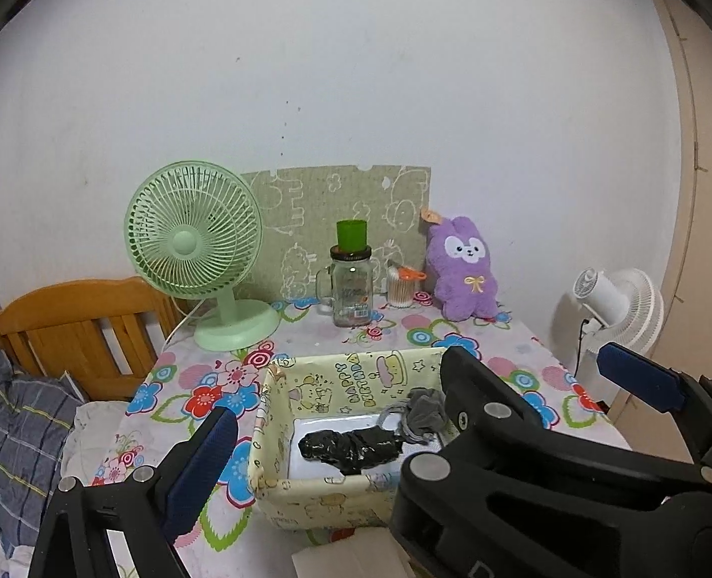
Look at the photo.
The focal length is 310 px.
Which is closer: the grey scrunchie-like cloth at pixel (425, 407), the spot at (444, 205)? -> The grey scrunchie-like cloth at pixel (425, 407) sits closer.
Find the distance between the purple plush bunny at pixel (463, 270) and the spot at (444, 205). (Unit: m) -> My estimate is 0.163 m.
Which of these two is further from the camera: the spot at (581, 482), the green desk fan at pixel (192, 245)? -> The green desk fan at pixel (192, 245) sits farther back.
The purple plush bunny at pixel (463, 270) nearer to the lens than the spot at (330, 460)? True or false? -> false
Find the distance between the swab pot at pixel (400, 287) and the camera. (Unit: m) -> 0.605 m.
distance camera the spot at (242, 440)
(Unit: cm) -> Maybe 31.7 cm.
